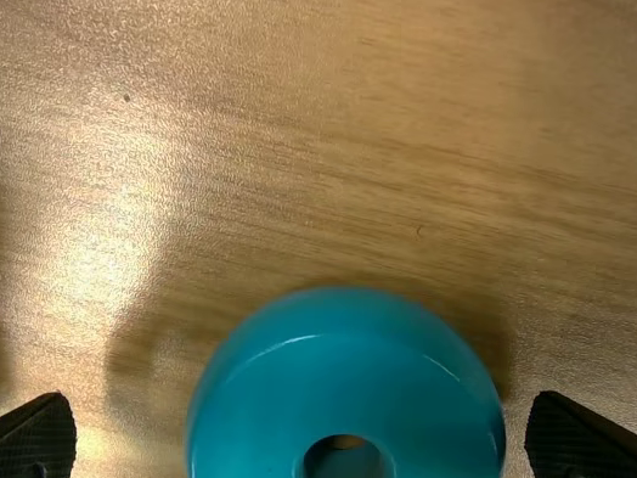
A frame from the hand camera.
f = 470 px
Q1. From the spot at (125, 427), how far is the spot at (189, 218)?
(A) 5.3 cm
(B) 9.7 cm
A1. A

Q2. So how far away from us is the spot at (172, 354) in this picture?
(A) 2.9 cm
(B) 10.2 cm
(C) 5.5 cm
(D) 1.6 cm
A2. B

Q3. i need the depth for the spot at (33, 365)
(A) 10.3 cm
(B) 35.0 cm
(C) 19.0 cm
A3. A

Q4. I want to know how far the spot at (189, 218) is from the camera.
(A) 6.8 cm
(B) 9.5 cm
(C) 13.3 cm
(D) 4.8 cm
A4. B

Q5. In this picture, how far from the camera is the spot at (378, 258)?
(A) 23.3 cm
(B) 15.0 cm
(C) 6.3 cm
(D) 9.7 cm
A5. D

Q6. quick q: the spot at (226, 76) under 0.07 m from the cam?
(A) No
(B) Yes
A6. A

